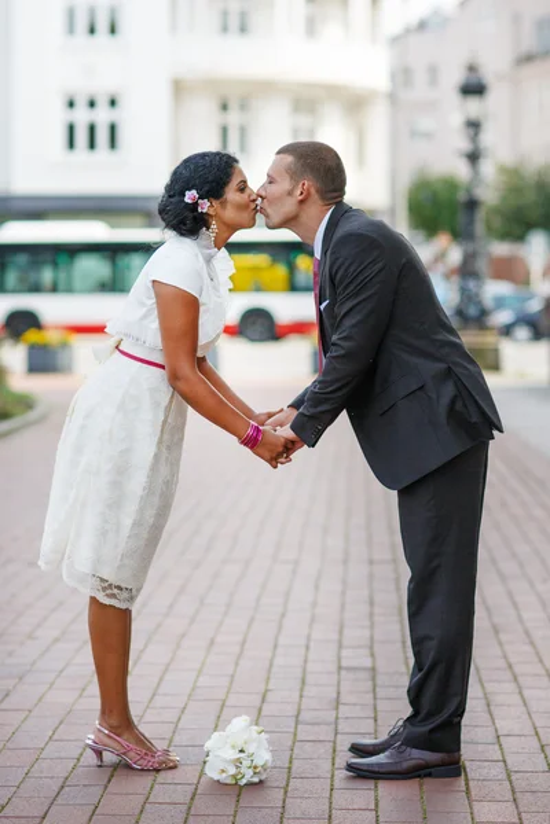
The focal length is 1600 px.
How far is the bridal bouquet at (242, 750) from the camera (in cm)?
465.2
